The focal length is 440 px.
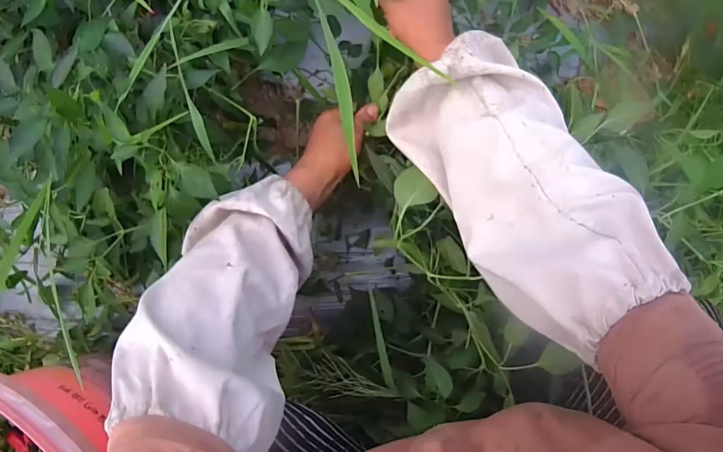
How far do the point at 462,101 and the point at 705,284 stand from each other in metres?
0.447

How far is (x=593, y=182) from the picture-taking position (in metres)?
0.301

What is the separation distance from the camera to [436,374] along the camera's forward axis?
0.392m

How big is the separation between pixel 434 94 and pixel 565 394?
1.144ft

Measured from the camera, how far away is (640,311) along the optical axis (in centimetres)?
22.4

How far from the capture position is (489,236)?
34.5cm

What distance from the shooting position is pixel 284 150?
57.9 cm

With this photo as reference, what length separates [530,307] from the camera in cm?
29.3

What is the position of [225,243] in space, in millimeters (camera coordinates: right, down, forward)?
(-110, 16, 343)

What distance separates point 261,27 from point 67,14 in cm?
29.0

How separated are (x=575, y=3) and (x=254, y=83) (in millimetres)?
547

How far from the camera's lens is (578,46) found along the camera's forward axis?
0.496 metres

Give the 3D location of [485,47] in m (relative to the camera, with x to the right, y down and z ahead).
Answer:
(0.115, -0.164, 0.365)

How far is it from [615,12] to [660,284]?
0.550 metres

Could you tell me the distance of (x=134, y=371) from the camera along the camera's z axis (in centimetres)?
26.3

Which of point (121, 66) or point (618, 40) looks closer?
point (121, 66)

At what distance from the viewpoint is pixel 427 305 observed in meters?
0.556

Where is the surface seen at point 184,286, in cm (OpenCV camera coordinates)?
(-13.6, 5.0, 31.5)

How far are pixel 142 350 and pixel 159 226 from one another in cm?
12.8
